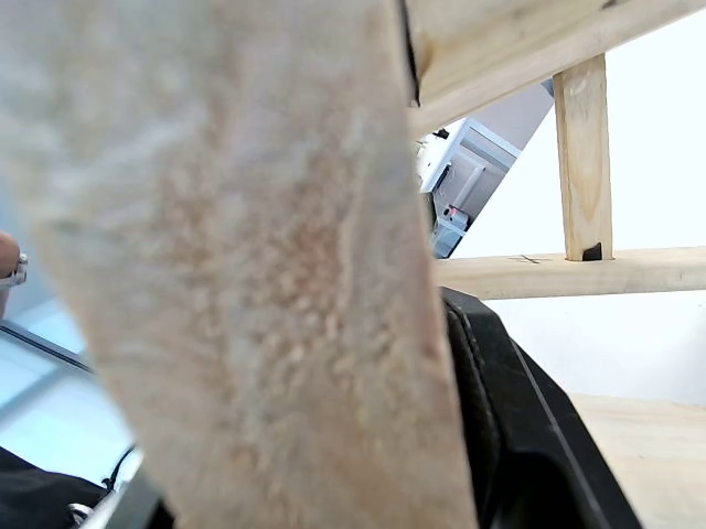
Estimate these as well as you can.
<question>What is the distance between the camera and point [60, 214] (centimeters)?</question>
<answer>4.6 centimeters.</answer>
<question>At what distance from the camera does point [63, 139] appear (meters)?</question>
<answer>0.044 meters.</answer>
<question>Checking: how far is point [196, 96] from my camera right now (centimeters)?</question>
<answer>4.5 centimeters.</answer>
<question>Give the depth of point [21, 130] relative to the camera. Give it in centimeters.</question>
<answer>4.3 centimeters.</answer>
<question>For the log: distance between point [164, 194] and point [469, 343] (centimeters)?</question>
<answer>5.6 centimeters.</answer>
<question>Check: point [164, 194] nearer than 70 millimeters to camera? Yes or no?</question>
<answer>Yes.</answer>
